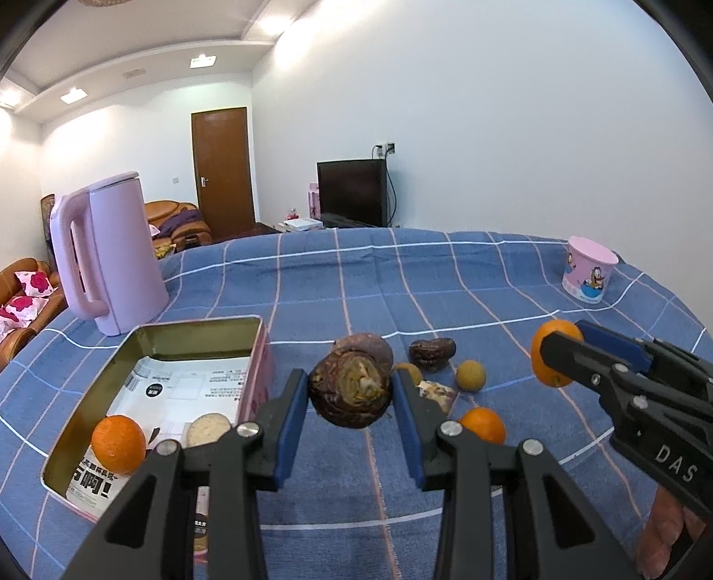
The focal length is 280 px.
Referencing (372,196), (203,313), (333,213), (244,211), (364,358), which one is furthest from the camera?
(244,211)

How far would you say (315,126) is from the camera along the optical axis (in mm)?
2193

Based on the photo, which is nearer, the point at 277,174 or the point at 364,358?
the point at 364,358

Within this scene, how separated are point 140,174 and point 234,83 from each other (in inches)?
76.89

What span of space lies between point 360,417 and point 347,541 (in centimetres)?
8.2

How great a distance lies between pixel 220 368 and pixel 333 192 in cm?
191.4

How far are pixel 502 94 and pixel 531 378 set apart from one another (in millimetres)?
1292

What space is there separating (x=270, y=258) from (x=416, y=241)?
0.733ft

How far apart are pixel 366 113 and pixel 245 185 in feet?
9.403

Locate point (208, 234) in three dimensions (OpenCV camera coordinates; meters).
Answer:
(-1.695, -0.659, 2.851)

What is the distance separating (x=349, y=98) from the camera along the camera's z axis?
1727 mm

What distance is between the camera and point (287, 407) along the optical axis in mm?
86

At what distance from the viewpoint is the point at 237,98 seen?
324.3 cm

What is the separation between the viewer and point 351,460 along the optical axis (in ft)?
0.507

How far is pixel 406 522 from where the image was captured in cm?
11.3

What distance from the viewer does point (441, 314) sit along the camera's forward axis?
0.320 meters

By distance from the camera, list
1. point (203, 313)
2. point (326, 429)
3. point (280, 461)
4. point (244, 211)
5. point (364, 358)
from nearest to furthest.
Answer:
1. point (280, 461)
2. point (364, 358)
3. point (326, 429)
4. point (203, 313)
5. point (244, 211)

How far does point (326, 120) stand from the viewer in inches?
80.61

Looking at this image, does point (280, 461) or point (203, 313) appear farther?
point (203, 313)

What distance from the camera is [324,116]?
2045mm

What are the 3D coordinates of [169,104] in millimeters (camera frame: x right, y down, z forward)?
(-2638, -2725, 2654)

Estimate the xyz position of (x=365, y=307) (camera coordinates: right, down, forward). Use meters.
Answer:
(0.011, 0.022, 0.336)

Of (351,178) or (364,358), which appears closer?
(364,358)
